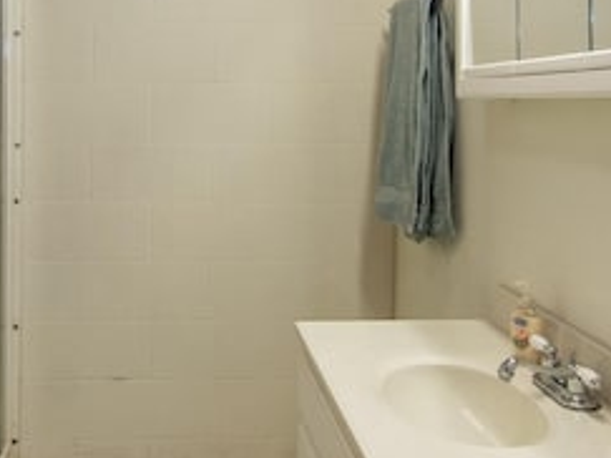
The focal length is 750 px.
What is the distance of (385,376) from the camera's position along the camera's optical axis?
60.9 inches

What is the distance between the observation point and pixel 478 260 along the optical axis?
2064 mm

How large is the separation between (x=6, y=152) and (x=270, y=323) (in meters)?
1.11

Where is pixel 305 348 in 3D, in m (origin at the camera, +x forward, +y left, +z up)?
(1.69, 0.01, -0.25)

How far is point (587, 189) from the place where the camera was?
1.51 meters

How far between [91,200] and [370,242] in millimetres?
1006

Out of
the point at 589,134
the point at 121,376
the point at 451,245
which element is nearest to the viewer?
the point at 589,134

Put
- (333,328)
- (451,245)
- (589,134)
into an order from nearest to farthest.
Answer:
(589,134) → (333,328) → (451,245)

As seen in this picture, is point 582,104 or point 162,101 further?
point 162,101

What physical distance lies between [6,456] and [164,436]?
21.8 inches

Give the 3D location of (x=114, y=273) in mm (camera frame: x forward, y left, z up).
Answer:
(2635, 683, -150)

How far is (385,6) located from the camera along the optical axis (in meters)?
2.64

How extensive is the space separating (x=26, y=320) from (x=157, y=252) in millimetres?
518

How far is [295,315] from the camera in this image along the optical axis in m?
2.77

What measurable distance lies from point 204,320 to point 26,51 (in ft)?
3.74

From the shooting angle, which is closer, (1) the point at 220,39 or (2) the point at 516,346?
(2) the point at 516,346

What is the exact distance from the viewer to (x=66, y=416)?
2696 mm

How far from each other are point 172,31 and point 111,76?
266 mm

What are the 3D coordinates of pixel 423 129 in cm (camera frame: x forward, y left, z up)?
(214, -32, 29)

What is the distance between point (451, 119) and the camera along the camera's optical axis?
215 centimetres

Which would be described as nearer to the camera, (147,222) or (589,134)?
(589,134)

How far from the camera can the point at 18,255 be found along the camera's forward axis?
2.57 metres

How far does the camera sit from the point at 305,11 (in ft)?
8.54
